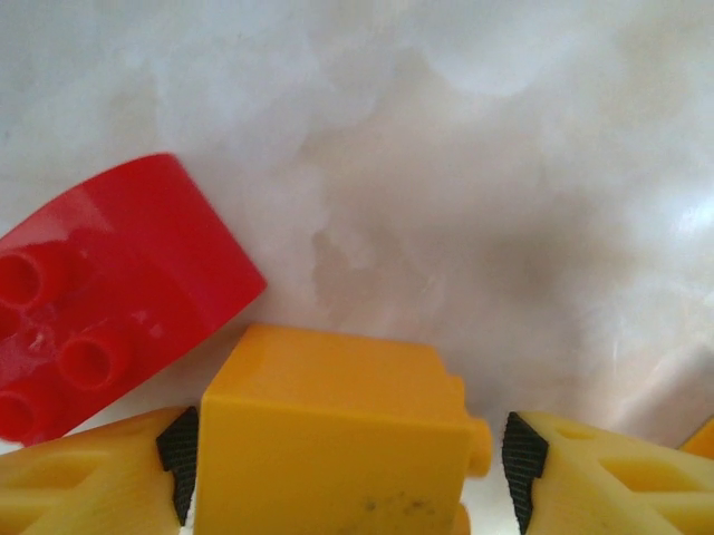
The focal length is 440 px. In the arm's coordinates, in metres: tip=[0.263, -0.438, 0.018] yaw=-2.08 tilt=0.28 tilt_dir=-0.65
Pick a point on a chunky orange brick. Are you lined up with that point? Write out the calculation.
Chunky orange brick: at (335, 440)
Going straight down, the gripper lands at: (353, 431)
Gap right in the picture ≈ -0.003 m
Gap up in the picture ≈ 0.016 m (measured parallel to the ground, though from here the point appears below the landing spot)
Picture right, in the arm's axes = (cos(yaw), sin(yaw)) = (cos(-2.08), sin(-2.08)) = (-0.487, -0.873)
Picture up, in the arm's axes = (-sin(yaw), cos(yaw)) = (0.873, -0.487)
Move = gap right × picture right + gap up × picture up = -0.003 × (-0.487, -0.873) + 0.016 × (0.873, -0.487) = (0.015, -0.005) m
New position = tip + move = (0.263, -0.438) + (0.015, -0.005) = (0.278, -0.443) m
Length of the move = √(0.015² + (-0.005)²) = 0.016 m
Lined up (within 0.02 m)? 0.016 < 0.02, so yes
